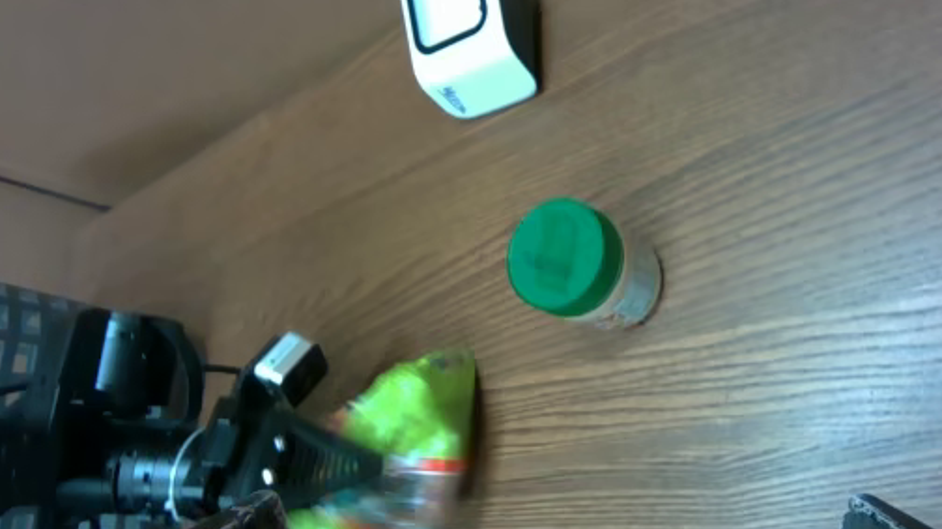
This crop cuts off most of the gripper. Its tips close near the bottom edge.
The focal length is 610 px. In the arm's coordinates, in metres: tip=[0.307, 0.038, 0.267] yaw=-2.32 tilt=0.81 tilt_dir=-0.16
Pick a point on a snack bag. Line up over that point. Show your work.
Snack bag: at (371, 524)
Spot straight below the gripper: (819, 466)
Offset right in the image ~ -0.267 m
Offset up in the image ~ -0.042 m
Image right, in the arm's axes = (cos(yaw), sin(yaw)) = (cos(-2.32), sin(-2.32)) = (-0.681, -0.732)
Image up, in the arm's axes = (-sin(yaw), cos(yaw)) = (0.732, -0.681)
Move = offset right * image right + offset up * image up = -0.267 * (-0.681, -0.732) + (-0.042) * (0.732, -0.681) = (0.151, 0.224) m
New position = tip + move = (0.307, 0.038) + (0.151, 0.224) = (0.458, 0.262) m
Length of the move = sqrt(0.151**2 + 0.224**2) = 0.270 m
Lined up to begin with (within 0.02 m)? 0.270 >= 0.02, so no
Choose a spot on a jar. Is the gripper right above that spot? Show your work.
Jar: at (584, 268)
Spot straight below the gripper: (819, 466)
Offset right in the image ~ -0.100 m
Offset up in the image ~ 0.105 m
Image right, in the arm's axes = (cos(yaw), sin(yaw)) = (cos(-2.32), sin(-2.32)) = (-0.681, -0.732)
Image up, in the arm's axes = (-sin(yaw), cos(yaw)) = (0.732, -0.681)
Move = offset right * image right + offset up * image up = -0.100 * (-0.681, -0.732) + 0.105 * (0.732, -0.681) = (0.145, 0.002) m
New position = tip + move = (0.307, 0.038) + (0.145, 0.002) = (0.452, 0.040) m
Length of the move = sqrt(0.145**2 + 0.002**2) = 0.145 m
Lined up (within 0.02 m)? 0.145 >= 0.02, so no
